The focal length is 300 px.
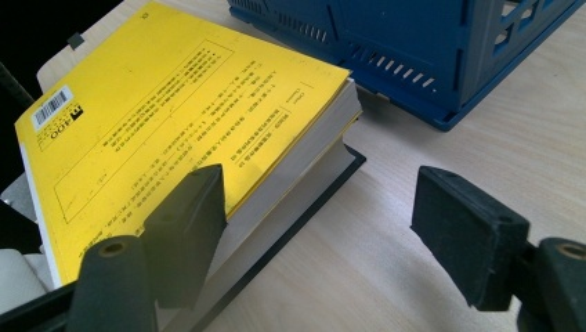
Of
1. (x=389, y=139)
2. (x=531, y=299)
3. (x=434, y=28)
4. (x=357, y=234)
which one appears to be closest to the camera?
(x=531, y=299)

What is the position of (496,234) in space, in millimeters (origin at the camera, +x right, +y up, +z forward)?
(43, -15, 63)

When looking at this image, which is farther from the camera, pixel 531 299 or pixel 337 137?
pixel 337 137

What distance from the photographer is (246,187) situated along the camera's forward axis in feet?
0.36

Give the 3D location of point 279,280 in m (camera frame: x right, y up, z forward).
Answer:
(-0.006, -0.056, 0.147)

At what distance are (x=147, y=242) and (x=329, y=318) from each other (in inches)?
3.78

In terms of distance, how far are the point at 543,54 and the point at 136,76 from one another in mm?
236

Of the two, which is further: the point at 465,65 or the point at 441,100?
the point at 441,100

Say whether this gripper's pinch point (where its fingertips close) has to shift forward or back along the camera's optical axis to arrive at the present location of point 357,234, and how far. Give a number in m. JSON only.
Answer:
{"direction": "forward", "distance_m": 0.034}

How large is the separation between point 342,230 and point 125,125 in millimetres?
131

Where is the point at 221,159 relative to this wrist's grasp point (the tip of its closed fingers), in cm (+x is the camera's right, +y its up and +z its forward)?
(-3.8, 0.9, 1.2)

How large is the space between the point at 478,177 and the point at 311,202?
3.19 inches

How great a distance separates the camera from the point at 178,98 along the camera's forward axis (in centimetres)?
16.0

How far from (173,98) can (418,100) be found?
0.13m

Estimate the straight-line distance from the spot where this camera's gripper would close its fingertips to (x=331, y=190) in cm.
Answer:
5.2

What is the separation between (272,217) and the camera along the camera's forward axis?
0.14 meters

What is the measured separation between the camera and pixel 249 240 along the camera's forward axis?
0.14 meters

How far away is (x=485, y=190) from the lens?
5.34 inches

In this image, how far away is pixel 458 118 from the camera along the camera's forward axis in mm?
155

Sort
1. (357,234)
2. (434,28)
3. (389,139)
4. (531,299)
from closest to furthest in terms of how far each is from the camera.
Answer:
(531,299)
(434,28)
(357,234)
(389,139)

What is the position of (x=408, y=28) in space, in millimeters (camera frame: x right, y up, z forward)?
(53, 63, 137)

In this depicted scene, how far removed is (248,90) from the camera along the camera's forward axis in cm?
14.2

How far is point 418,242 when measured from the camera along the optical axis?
13.5 centimetres

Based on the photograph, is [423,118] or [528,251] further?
[423,118]

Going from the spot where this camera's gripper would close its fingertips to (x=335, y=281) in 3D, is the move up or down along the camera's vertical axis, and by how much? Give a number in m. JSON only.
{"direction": "down", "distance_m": 0.047}

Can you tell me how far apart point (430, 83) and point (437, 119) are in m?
0.02

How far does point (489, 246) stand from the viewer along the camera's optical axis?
65 millimetres
